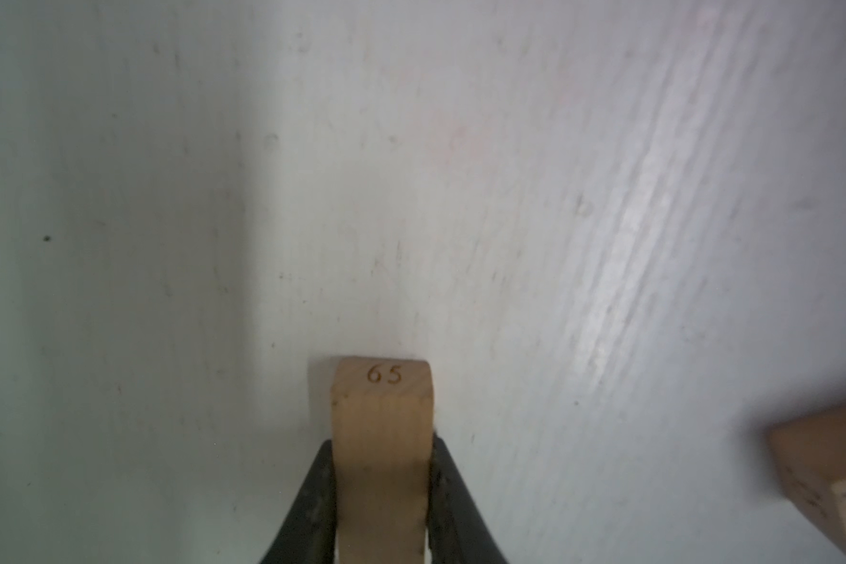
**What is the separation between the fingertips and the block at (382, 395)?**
about 1.3 in

